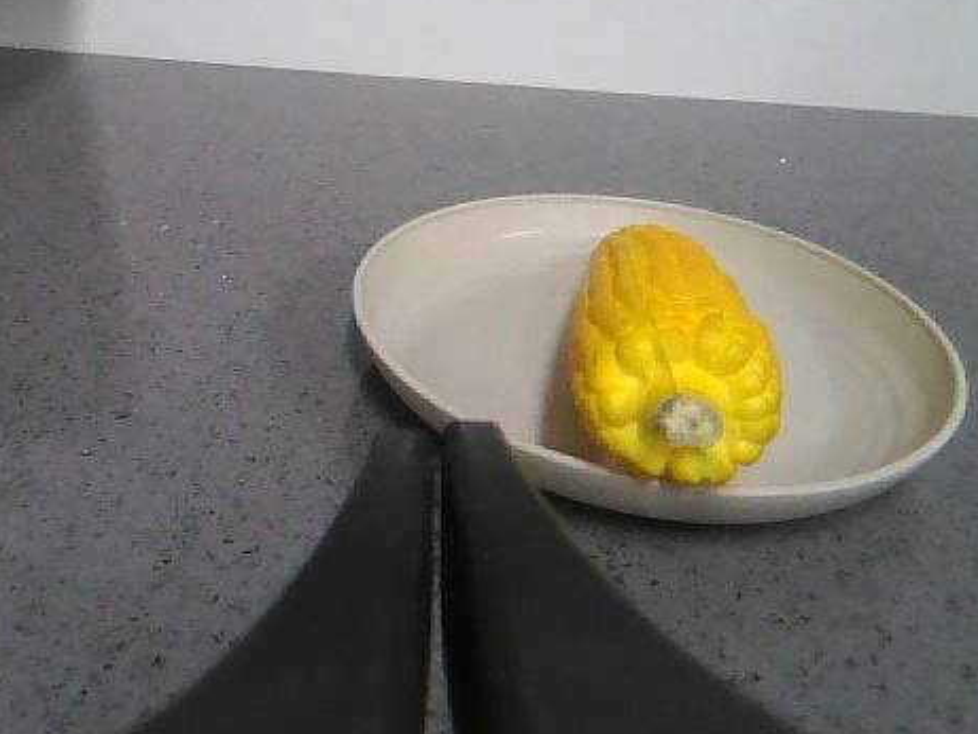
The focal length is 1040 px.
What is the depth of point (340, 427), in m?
0.318
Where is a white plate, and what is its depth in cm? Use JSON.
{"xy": [465, 291], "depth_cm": 38.1}
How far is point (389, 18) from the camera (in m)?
0.681
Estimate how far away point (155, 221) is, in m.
0.452
